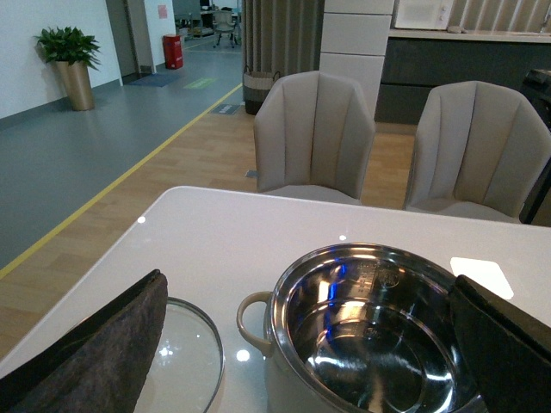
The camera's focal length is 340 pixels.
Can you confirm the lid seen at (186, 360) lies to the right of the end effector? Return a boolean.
False

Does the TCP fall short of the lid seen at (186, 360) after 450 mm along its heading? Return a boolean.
False

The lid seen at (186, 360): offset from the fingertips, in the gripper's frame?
Left by 128 mm, down by 338 mm, forward by 223 mm

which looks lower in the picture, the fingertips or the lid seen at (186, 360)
The lid seen at (186, 360)

